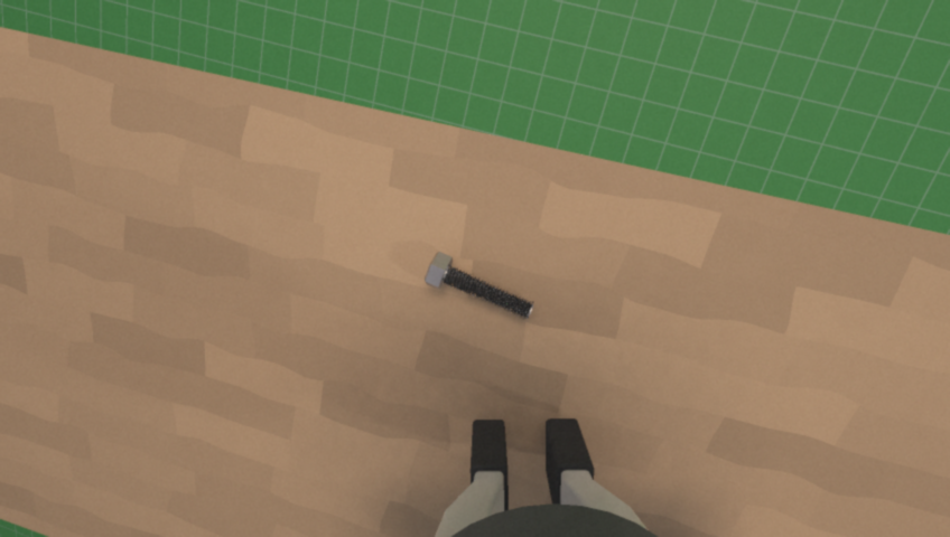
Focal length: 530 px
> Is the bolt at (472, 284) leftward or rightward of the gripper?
Left
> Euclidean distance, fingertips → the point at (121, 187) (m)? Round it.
0.15 m
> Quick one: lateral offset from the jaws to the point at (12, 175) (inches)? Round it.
Left by 7 in
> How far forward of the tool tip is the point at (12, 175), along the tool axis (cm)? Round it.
3 cm
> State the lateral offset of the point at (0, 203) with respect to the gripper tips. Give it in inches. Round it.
Left by 7 in
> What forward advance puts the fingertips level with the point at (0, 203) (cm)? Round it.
3 cm
